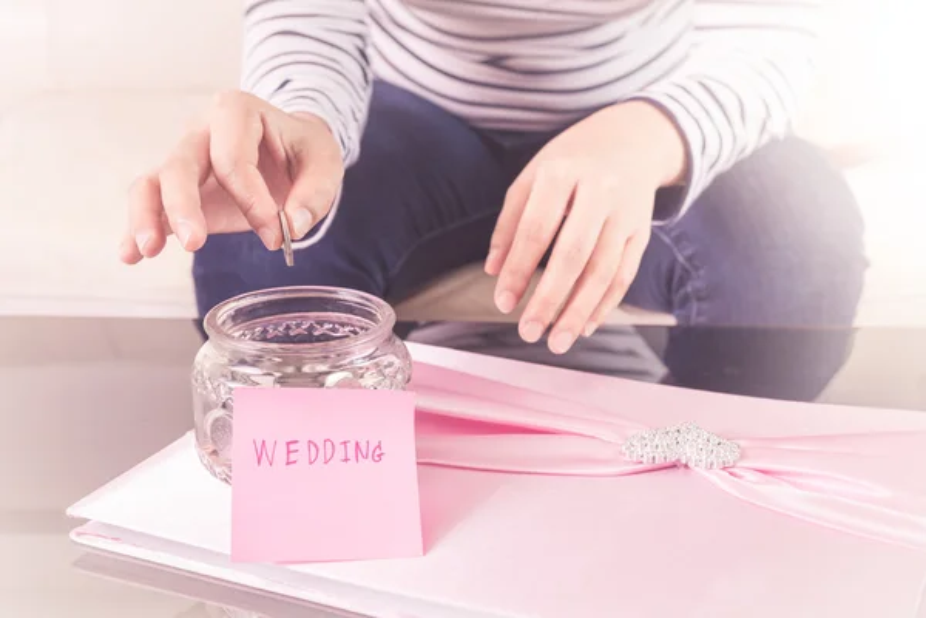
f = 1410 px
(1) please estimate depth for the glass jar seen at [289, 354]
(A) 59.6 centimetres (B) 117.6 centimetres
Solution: A
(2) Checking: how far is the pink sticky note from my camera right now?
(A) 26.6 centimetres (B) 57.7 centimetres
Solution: B
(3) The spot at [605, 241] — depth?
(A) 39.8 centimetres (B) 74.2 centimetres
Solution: B
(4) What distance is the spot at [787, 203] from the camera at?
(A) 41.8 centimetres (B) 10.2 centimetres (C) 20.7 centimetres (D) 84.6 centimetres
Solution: D
